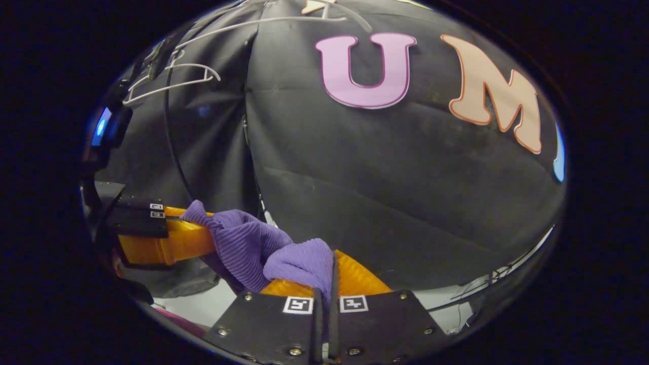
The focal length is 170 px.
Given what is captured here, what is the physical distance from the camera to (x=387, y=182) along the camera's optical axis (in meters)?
0.445

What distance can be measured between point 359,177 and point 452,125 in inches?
12.59

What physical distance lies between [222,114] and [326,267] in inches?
28.53

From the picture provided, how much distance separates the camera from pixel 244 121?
0.616 metres

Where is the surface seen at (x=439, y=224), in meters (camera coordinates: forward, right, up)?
(0.401, 0.356, -0.133)

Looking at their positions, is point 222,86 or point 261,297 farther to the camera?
point 222,86

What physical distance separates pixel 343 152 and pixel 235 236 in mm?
424

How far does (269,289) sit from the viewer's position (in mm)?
77

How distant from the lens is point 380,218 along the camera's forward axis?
1.660ft

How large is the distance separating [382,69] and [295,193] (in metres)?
0.590

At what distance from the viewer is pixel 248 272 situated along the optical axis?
10.3 centimetres

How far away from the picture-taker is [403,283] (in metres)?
0.575

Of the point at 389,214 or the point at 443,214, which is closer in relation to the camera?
the point at 443,214

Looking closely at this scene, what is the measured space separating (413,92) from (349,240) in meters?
0.626

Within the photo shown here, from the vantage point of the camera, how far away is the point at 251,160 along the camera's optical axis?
2.394 ft

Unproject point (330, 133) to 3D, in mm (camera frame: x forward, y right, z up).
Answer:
(463, 14, 181)

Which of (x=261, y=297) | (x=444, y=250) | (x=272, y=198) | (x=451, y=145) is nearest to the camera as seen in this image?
(x=261, y=297)

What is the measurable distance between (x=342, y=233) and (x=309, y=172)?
0.304 metres

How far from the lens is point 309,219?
688mm

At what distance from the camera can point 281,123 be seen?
535mm

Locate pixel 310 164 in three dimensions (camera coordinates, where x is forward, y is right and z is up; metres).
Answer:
(0.550, -0.052, 0.086)

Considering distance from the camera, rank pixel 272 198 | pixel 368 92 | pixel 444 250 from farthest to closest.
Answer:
1. pixel 272 198
2. pixel 444 250
3. pixel 368 92

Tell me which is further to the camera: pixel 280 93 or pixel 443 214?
pixel 280 93
